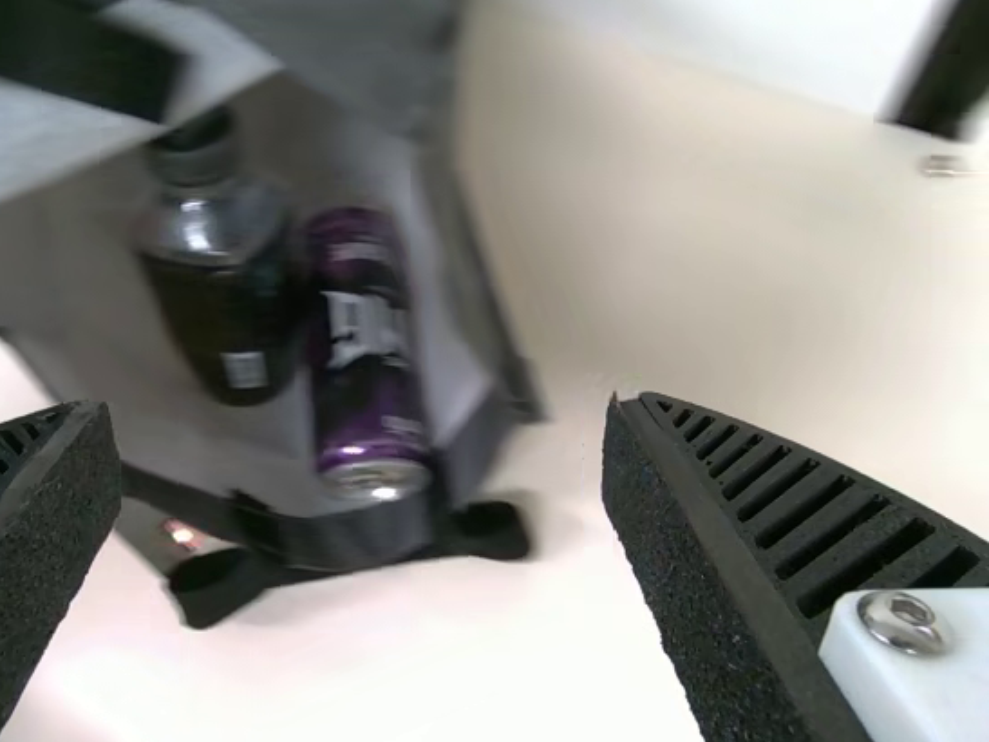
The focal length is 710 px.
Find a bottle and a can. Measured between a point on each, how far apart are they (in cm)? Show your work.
Bottle: at (216, 247), depth ≈ 31.3 cm
Can: at (371, 444), depth ≈ 32.0 cm
Gap across the image ≈ 11.1 cm
Depth gap = 32.0 − 31.3 = 0.7 cm
Straight-line distance = √(gap across the image² + depth gap²) = √(11.1² + 0.7²) = 11.1 cm
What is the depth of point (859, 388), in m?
0.34
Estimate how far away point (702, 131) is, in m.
0.42
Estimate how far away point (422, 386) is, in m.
0.34
